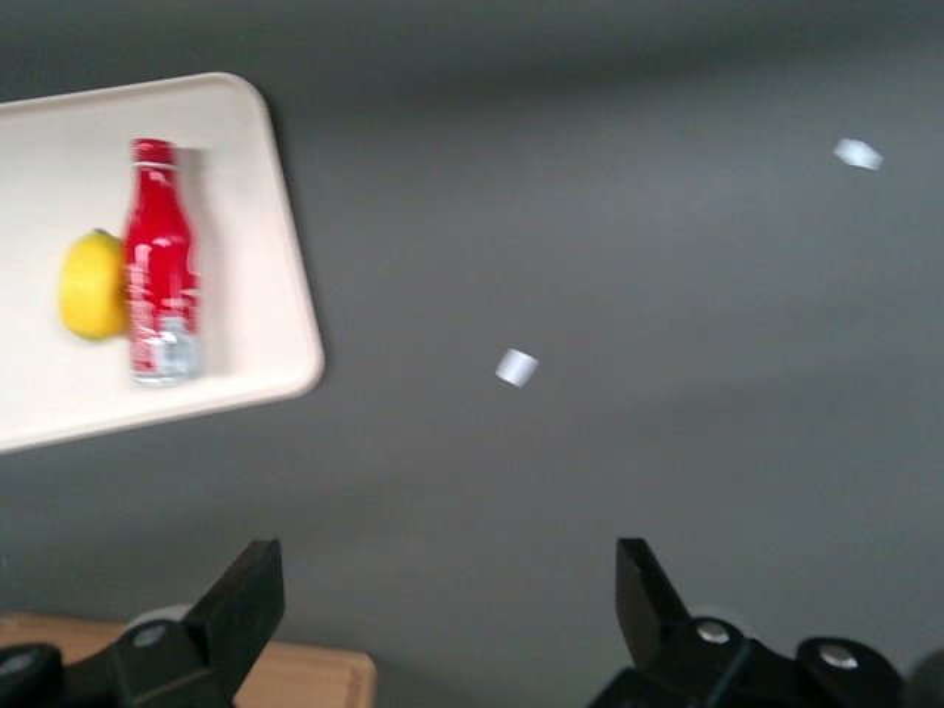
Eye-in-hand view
how far is the hand from the bottle @ <162, 280> at the finger tips 38.0 cm
Is the lemon @ <93, 310> left or right of the robot hand? Left
Would the hand remain short of the lemon @ <93, 310> following a 20 cm forward move along its axis? Yes
